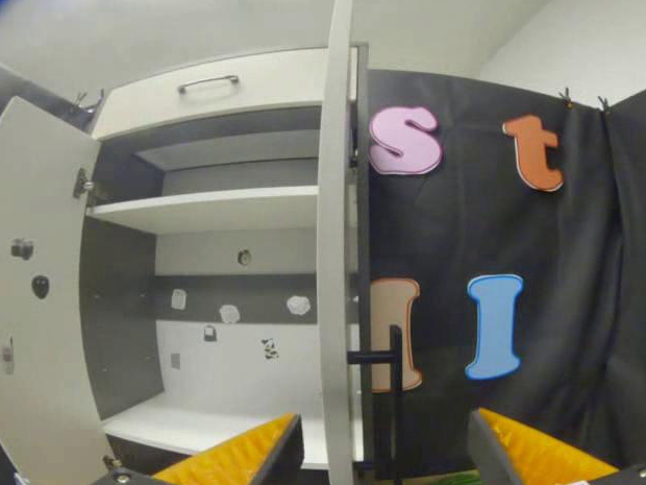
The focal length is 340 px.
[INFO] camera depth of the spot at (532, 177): 0.733 metres
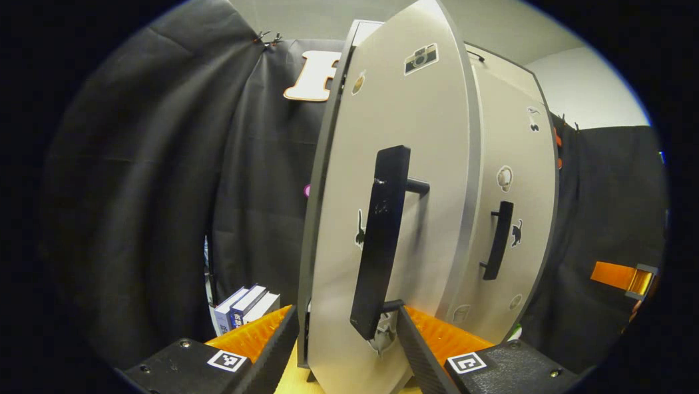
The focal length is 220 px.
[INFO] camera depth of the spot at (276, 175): 0.684 metres
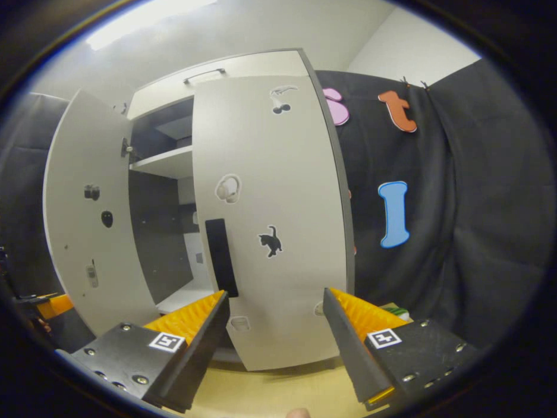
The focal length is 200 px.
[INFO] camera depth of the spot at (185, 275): 0.598 metres
